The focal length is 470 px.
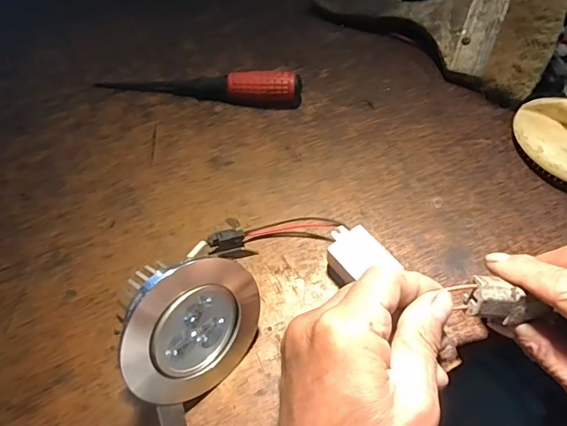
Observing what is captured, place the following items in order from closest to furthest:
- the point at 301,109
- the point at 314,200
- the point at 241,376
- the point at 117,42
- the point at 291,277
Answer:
1. the point at 241,376
2. the point at 291,277
3. the point at 314,200
4. the point at 301,109
5. the point at 117,42

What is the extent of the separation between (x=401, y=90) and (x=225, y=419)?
28.6 cm

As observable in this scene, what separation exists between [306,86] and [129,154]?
6.10 inches

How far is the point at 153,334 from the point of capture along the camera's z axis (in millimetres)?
235

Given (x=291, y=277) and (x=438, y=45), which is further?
(x=438, y=45)

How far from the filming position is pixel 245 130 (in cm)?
37.4

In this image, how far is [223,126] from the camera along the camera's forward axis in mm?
377

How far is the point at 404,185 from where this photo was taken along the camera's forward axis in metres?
0.346

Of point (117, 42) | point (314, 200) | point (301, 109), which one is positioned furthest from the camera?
point (117, 42)

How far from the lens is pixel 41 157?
0.362 metres

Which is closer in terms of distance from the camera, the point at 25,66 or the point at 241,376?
the point at 241,376

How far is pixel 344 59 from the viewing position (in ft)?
1.357

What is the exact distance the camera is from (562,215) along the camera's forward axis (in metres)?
0.328

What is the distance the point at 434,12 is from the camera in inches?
15.60

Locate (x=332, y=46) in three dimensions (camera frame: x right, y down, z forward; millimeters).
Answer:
(44, -148, 421)

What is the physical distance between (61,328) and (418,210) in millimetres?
252

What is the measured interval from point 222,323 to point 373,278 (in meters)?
0.093

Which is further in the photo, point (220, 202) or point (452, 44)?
point (452, 44)

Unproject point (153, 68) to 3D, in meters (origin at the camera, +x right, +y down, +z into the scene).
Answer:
(-0.111, -0.124, 0.409)

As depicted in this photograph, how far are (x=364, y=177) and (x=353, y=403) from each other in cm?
18.7

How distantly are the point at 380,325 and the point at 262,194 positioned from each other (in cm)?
15.9

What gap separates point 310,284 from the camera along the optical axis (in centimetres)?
30.7

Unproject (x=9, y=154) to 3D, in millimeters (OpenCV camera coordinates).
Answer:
(-208, -44, 360)
